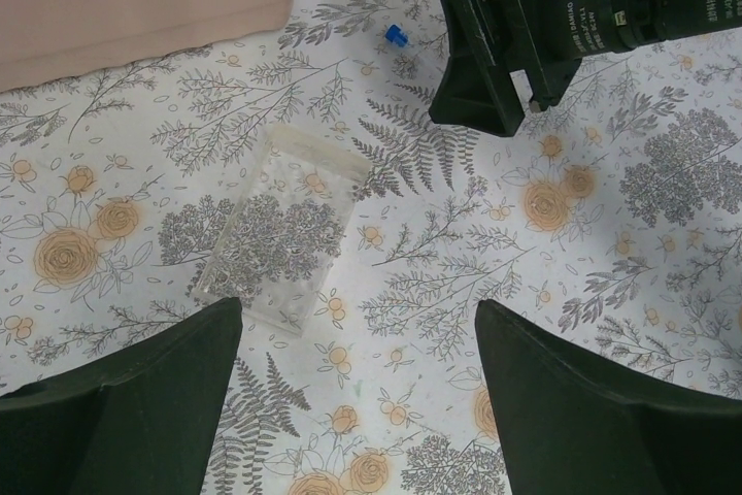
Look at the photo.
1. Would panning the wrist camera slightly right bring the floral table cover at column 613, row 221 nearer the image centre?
Yes.
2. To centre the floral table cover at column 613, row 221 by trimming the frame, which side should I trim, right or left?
Left.
